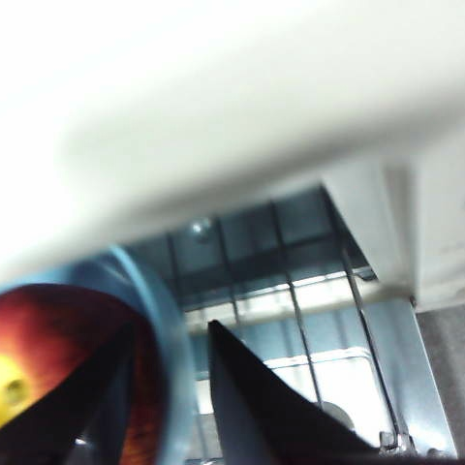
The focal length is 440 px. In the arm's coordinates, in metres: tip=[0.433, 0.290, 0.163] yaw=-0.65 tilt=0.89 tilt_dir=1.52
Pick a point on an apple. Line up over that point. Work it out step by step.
Apple: at (27, 338)
Where the gripper would land: (173, 336)
Offset right in the picture ≈ -0.034 m
Offset up in the picture ≈ 0.000 m
Picture right, in the arm's axes = (cos(yaw), sin(yaw)) = (cos(-0.65), sin(-0.65)) = (0.796, -0.605)
Picture up, in the arm's axes = (-sin(yaw), cos(yaw)) = (0.605, 0.796)
Move = offset right * picture right + offset up * picture up = -0.034 * (0.796, -0.605) + 0.000 * (0.605, 0.796) = (-0.027, 0.021) m
Target = tip + move = (0.433, 0.290) + (-0.027, 0.021) = (0.406, 0.311) m
Distance to move = sqrt((-0.027)^2 + 0.021^2) = 0.034 m
Lined up to begin with (within 0.02 m)? 0.034 >= 0.02, so no
